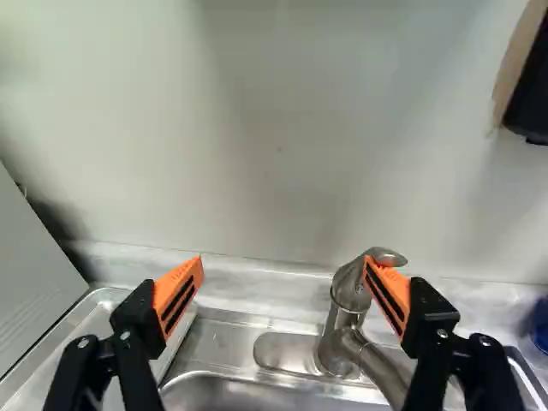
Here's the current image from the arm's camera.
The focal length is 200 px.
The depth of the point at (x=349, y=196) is 28.9 centimetres.
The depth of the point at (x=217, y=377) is 31.0 centimetres.
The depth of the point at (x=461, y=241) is 30.1 centimetres.
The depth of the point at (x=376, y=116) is 23.1 centimetres.
